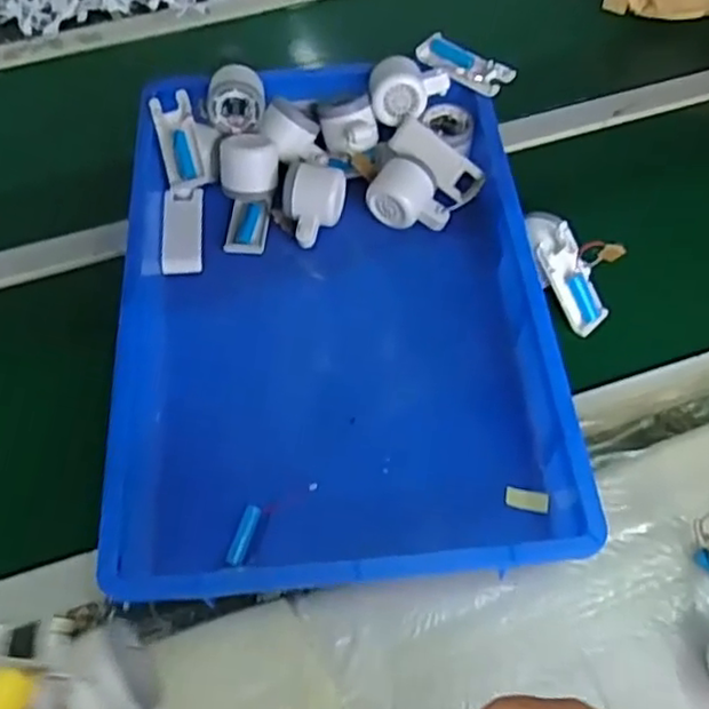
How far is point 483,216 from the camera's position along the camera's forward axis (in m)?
0.731

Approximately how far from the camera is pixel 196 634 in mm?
550

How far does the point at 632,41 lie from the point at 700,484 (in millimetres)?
648

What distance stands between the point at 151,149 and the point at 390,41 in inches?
17.25

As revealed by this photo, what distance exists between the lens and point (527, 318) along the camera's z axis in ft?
2.079

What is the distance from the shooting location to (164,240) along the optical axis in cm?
73.0

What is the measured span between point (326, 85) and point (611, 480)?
500 millimetres

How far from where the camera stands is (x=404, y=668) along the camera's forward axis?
53.6 centimetres

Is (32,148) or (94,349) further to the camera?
(32,148)

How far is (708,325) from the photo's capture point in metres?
0.828

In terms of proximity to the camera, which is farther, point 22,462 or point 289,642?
point 22,462

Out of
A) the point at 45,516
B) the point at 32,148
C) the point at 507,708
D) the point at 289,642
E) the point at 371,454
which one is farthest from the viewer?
the point at 32,148

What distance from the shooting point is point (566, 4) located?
1.007m

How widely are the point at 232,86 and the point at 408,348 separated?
0.327m

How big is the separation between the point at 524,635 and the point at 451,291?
12.65 inches

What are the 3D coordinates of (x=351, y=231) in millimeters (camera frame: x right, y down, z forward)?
(-3, -127, 752)

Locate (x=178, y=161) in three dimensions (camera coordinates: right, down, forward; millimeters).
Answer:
(-177, -195, 735)

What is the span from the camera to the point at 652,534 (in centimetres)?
58.9

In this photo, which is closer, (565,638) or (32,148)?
(565,638)

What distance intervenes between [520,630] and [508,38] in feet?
2.636

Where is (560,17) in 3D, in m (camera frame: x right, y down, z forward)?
(0.285, -0.466, 1.007)

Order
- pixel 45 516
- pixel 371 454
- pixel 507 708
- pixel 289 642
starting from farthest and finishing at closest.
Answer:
pixel 45 516, pixel 371 454, pixel 289 642, pixel 507 708

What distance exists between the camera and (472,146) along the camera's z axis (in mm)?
762
